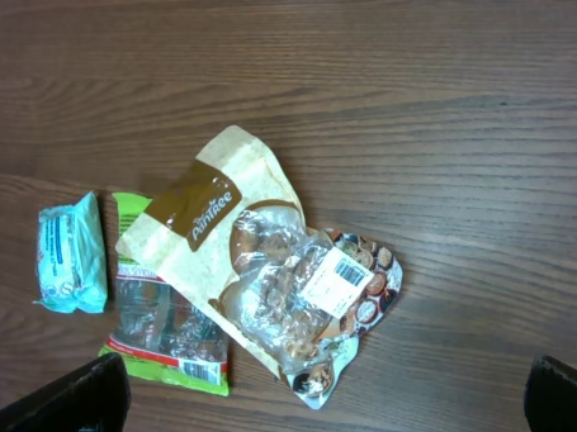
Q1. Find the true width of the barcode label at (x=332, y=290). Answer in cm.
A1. ~3.9 cm.

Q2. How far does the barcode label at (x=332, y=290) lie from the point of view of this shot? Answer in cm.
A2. ~33.4 cm.

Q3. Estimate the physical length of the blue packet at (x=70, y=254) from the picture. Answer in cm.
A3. ~11.2 cm.

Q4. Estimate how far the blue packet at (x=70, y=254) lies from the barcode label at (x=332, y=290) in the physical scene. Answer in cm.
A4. ~28.0 cm.

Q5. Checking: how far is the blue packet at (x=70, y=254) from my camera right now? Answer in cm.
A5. ~41.7 cm.

